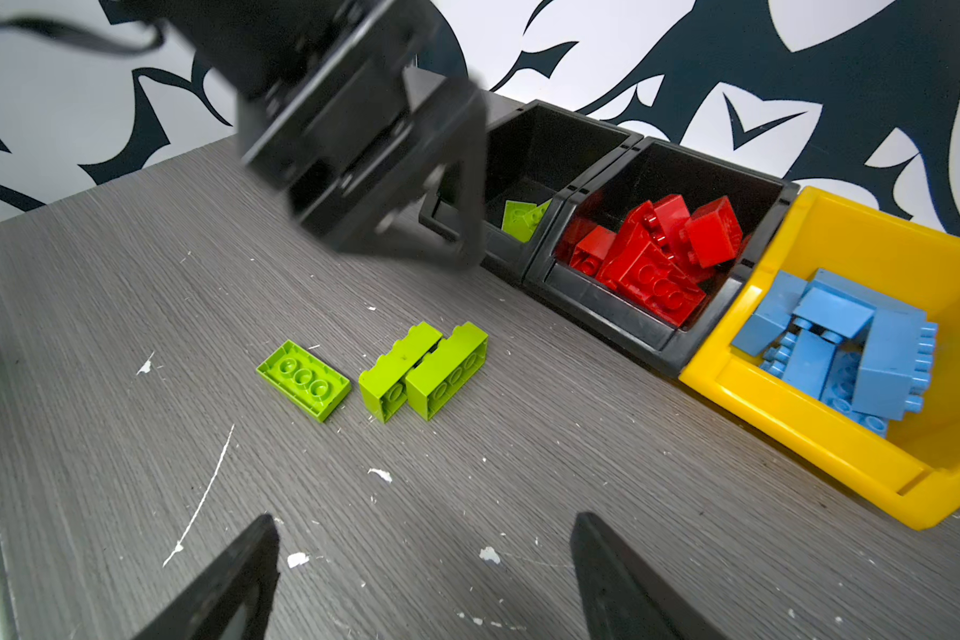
If I want the jaws centered on the green lego near (524, 219) vertically in the wrist view, how far up or down do I go, in cm? Answer in a sentence. The green lego near (524, 219) is 2.2 cm up.
is the green lego near (524, 219) left of the jaws
Answer yes or no. no
Range to the green lego near (524, 219), in cm? Answer in a sentence. Its depth is about 31.7 cm.
How far am I from the long white scratch near (206, 491), measured at the fingertips, in cm? Tell me briefly. About 19.4 cm straight-line.
